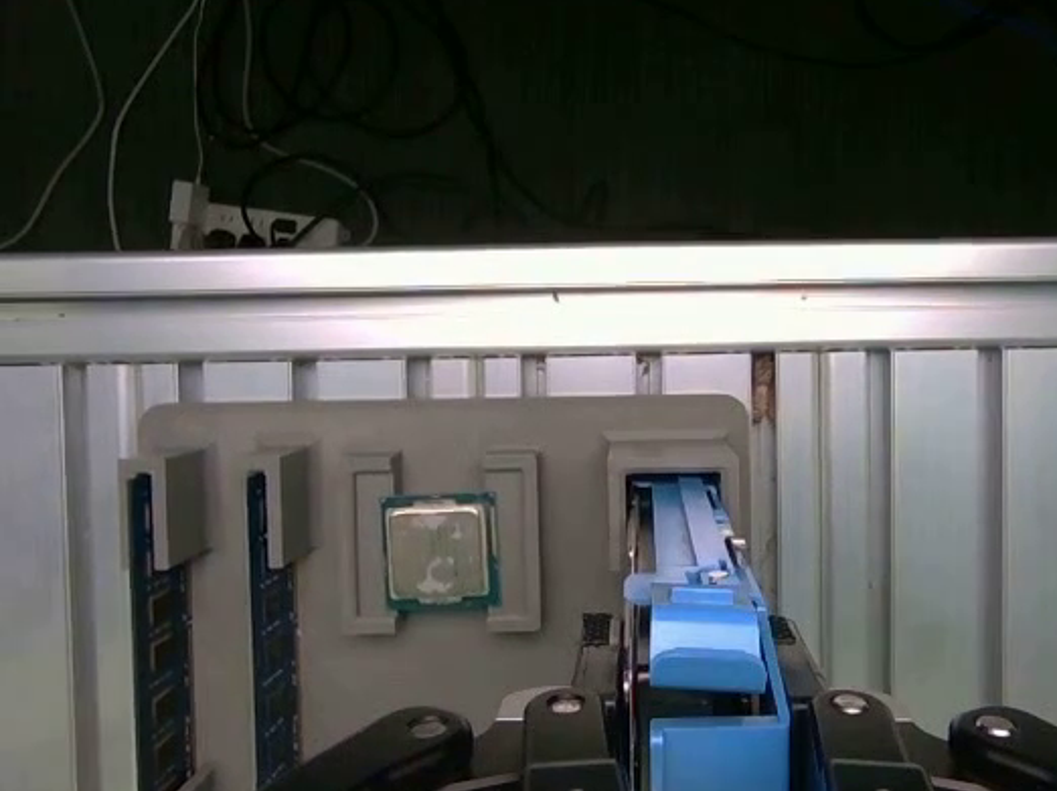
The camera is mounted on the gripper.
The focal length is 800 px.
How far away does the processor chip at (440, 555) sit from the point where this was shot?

25.9 cm, roughly.

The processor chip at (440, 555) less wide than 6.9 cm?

yes

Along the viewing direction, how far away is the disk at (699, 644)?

The disk at (699, 644) sits about 12.7 cm away.

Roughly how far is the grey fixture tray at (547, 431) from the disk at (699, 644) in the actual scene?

The distance is about 15.1 cm.

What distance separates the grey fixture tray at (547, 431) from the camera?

The grey fixture tray at (547, 431) sits about 27.1 cm away.

